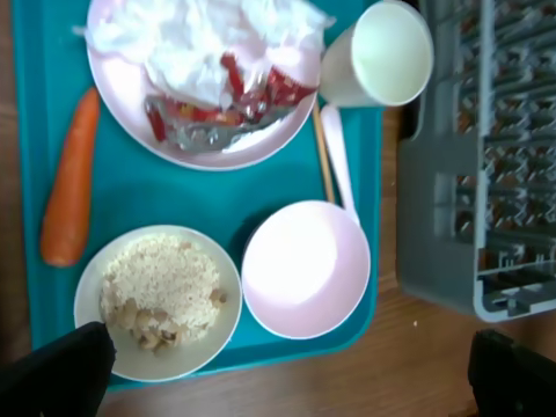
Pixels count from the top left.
Prompt: Depth reading at the spot at pixel (313, 174) in inches? Digits only.
Response: 14.3

Prompt: Identify whichever of the white plate at pixel (118, 97) and the spot at pixel (550, 147) lies farther from the camera.
Response: spot at pixel (550, 147)

Prompt: how far away is the white plate at pixel (118, 97) from the spot at pixel (101, 293)
(Unit: inches) Digits only.
Response: 6.0

Prompt: Say the depth of the spot at pixel (373, 273). (Unit: inches) Digits only.
Response: 15.0

Prompt: quick q: the spot at pixel (273, 346) farther from cam than the spot at pixel (101, 293)? Answer yes or no.
Response: yes

Prompt: Tell me the distance from the viewpoint to the spot at pixel (110, 34). (Unit: inches) Digits only.
Response: 11.1

Prompt: How far into the scene is the spot at pixel (152, 219), counting from the camera in inches? Digits only.
Response: 12.6

Prompt: How far is the spot at pixel (152, 219) located from the spot at pixel (110, 34) in inches? Digits only.
Response: 5.7

